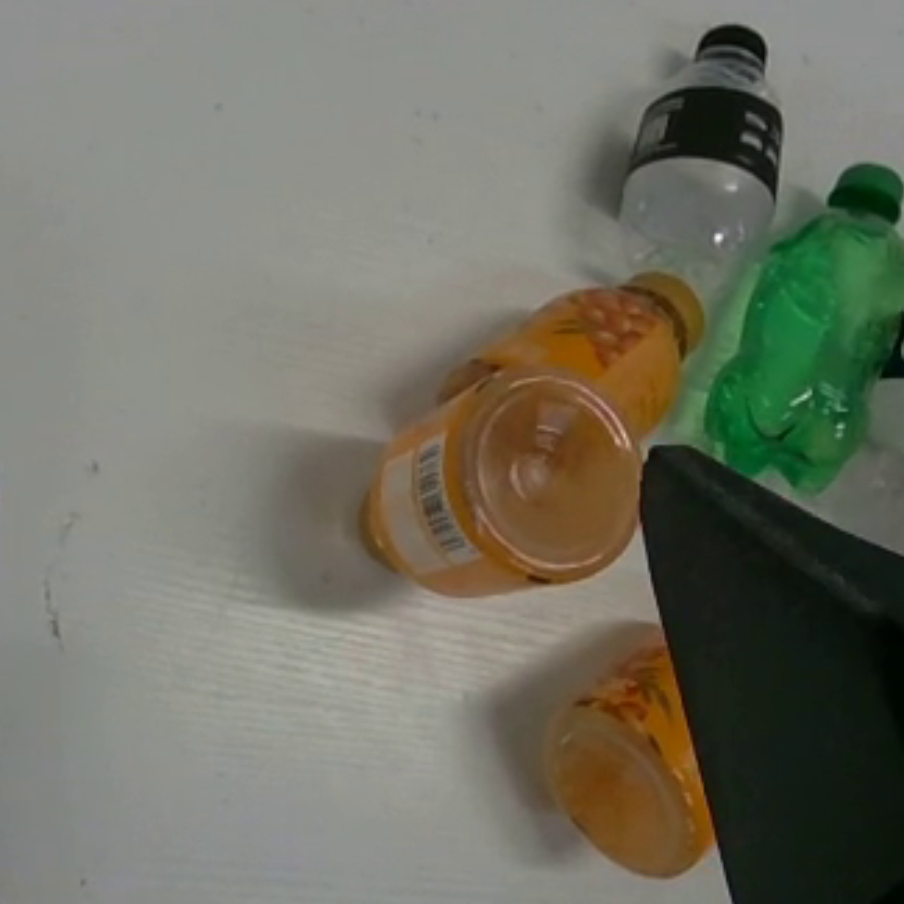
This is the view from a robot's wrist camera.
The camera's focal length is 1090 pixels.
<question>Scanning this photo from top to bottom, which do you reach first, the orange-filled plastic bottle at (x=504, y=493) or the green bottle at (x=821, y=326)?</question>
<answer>The green bottle.</answer>
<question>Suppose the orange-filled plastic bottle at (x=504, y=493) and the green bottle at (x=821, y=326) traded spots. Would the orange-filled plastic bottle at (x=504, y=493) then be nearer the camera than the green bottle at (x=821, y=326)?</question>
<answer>No.</answer>
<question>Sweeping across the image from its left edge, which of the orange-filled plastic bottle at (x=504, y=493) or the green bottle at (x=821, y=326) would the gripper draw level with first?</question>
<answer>The orange-filled plastic bottle.</answer>
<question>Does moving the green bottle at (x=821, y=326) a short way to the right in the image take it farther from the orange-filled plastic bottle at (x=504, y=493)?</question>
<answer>Yes.</answer>
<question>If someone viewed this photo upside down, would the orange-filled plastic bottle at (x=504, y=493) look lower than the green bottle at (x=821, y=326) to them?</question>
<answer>No.</answer>
